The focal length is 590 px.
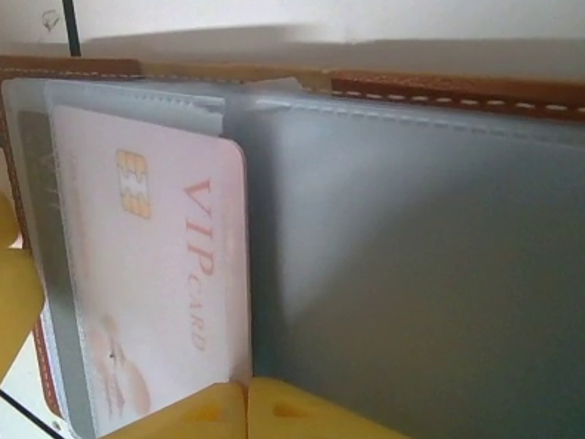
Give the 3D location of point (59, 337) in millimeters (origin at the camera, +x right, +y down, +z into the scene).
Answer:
(-56, 29, 136)

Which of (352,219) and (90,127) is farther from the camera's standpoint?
(90,127)

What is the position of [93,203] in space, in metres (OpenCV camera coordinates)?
(-0.037, -0.003, 0.105)

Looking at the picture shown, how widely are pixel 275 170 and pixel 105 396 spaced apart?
7.5 cm

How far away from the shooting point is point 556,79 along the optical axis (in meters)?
0.067

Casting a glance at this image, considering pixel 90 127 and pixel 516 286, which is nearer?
pixel 516 286

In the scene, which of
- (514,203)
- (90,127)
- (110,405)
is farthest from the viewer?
(110,405)

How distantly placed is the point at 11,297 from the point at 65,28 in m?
0.059

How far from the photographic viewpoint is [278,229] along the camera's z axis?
3.21 inches

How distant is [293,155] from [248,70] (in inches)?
0.90

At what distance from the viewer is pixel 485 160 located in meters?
0.065

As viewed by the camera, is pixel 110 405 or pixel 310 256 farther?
pixel 110 405

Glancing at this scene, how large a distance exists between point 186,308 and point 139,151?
26 millimetres

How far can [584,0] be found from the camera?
0.208ft

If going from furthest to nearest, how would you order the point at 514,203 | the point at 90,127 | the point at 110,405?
the point at 110,405 → the point at 90,127 → the point at 514,203

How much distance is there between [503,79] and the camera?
2.74 inches

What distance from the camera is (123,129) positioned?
9.4 cm

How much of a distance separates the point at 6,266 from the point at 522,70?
0.102 meters

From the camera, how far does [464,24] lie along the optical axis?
0.234ft

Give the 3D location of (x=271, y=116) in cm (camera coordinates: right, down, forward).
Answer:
(-0.3, -1.4, 7.8)

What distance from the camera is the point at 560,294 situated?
0.064m

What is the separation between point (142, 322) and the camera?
10.4 centimetres

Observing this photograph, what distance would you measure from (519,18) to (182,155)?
0.047 meters
